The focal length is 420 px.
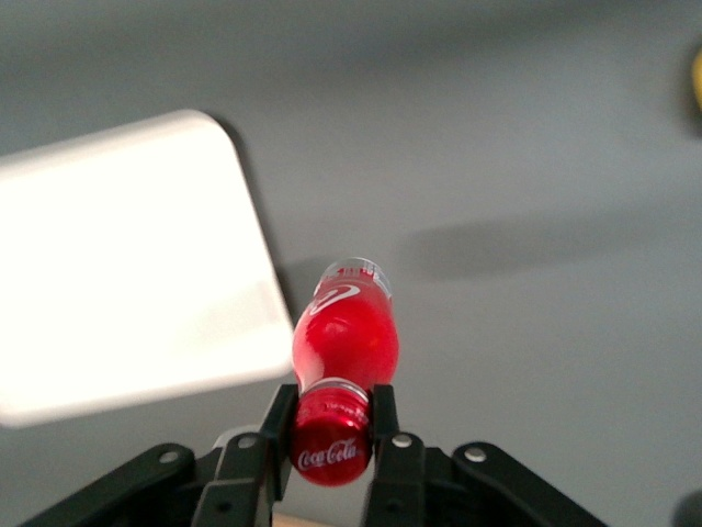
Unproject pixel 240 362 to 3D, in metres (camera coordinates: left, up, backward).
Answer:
(0.123, -0.105, -0.448)

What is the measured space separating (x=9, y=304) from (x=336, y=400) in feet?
1.49

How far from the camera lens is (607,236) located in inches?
15.86

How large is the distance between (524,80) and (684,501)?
529 mm

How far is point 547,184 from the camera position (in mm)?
388

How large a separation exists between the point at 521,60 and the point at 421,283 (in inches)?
8.51

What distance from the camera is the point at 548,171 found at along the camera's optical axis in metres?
0.38

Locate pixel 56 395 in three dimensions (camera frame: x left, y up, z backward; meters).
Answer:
(0.331, -0.146, -0.462)

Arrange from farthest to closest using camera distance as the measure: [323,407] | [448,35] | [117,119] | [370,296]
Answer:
1. [117,119]
2. [448,35]
3. [370,296]
4. [323,407]

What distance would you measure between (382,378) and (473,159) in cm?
26.6

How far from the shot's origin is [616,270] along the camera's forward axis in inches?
16.29

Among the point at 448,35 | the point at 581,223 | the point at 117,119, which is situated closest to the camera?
the point at 448,35

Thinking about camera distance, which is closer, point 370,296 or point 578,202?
point 370,296

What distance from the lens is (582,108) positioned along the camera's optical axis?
366 millimetres

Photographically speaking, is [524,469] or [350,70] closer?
[524,469]

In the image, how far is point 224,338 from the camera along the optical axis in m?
0.44

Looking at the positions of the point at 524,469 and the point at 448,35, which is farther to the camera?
the point at 448,35

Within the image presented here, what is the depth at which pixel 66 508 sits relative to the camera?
0.09 m

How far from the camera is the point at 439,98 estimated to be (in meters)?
0.36

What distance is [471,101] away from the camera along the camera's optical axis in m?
0.37

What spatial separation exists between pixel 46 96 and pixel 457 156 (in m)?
0.37

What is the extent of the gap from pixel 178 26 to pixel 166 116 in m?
0.07

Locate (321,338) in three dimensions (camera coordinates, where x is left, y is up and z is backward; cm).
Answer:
(1.5, -3.2, -18.1)
